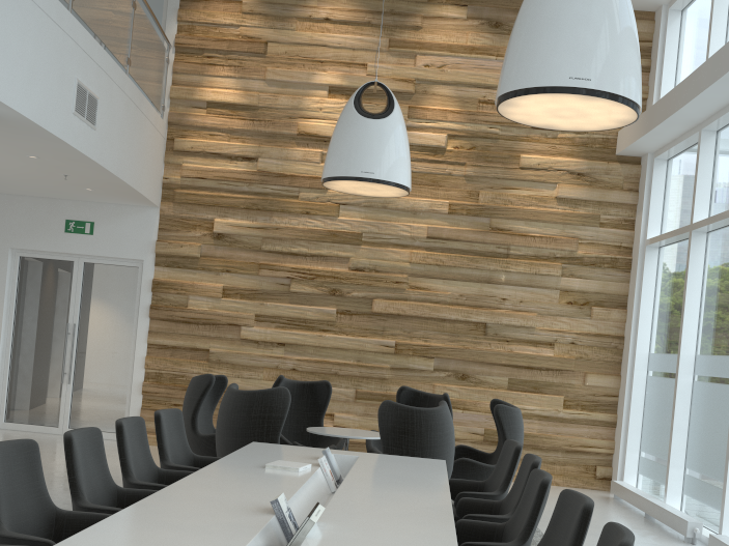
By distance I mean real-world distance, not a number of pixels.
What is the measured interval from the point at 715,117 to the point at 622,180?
2.29 meters

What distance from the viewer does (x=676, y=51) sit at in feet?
37.6

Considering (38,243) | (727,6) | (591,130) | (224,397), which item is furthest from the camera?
(38,243)

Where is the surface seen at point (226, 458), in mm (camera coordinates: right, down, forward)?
(-909, 1224, 6053)

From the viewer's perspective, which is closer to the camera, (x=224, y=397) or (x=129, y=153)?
(x=224, y=397)

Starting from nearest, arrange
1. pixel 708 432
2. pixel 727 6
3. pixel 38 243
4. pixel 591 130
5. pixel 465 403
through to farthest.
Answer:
1. pixel 591 130
2. pixel 708 432
3. pixel 727 6
4. pixel 465 403
5. pixel 38 243

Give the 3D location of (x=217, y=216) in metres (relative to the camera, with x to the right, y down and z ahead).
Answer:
(-1.90, -0.73, 12.21)

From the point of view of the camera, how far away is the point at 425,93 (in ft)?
39.6

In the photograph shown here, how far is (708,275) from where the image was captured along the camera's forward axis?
9.53m

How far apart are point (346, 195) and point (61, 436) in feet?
16.0

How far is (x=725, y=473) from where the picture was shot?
26.3ft

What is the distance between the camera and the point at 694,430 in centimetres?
939

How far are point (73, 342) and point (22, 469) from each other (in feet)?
27.1

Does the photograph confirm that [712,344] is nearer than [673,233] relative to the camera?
Yes

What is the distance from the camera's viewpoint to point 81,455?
16.2 ft

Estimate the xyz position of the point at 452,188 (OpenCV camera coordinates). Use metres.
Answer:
(1.14, -1.09, 11.93)

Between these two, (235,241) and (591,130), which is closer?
(591,130)

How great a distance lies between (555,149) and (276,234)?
3.75 meters

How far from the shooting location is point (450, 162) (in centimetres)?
1194

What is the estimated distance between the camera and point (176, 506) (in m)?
4.29

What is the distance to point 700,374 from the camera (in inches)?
370

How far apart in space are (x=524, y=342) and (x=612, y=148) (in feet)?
8.92

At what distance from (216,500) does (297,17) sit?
8970 mm
